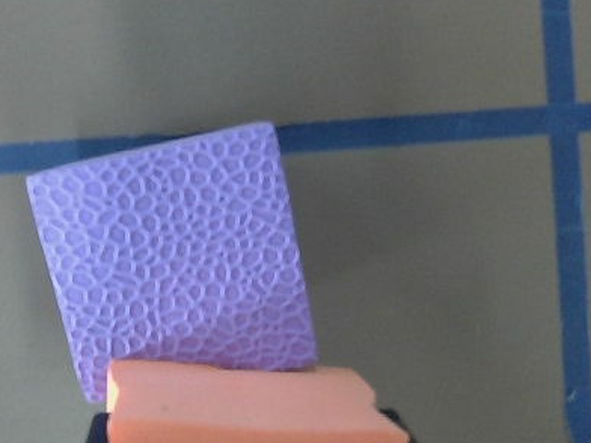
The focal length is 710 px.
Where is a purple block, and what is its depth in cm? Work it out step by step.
Pixel: (169, 243)
Edge pixels: (54, 290), (295, 242)
Apparent size = √((295 - 54)² + (290 - 242)²) = 246 px
Actual size ≈ 6.0 cm
Depth = focal length · actual size / apparent size = 710 · 6.0 / 246 = 17.3 cm
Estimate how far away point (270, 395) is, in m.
0.152
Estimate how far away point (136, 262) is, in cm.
17.2
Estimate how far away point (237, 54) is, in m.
0.229
